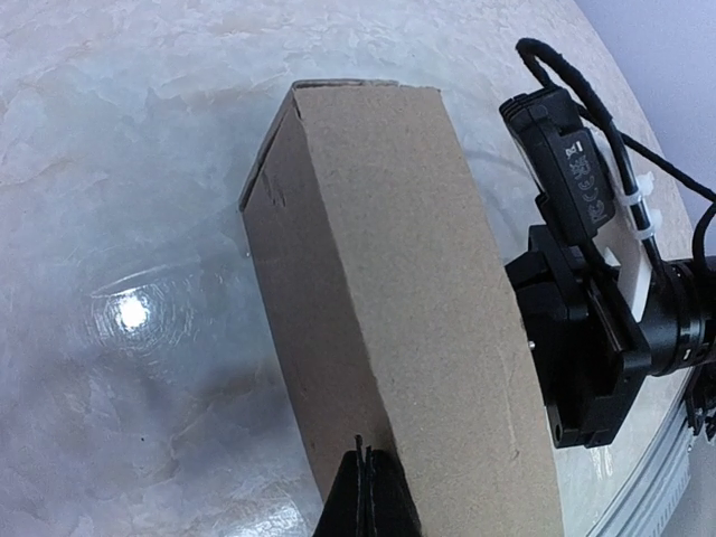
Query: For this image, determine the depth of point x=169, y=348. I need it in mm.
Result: That's 151 millimetres.
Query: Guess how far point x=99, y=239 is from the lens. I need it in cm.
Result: 14.6 centimetres or so.
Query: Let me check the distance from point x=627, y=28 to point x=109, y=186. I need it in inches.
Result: That's roughly 30.0 inches.
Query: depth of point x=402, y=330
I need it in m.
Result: Roughly 0.095 metres from the viewpoint.
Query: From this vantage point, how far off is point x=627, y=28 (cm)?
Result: Point x=627, y=28 sits about 48.1 centimetres away.
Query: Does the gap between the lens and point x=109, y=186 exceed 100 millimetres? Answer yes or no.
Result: yes
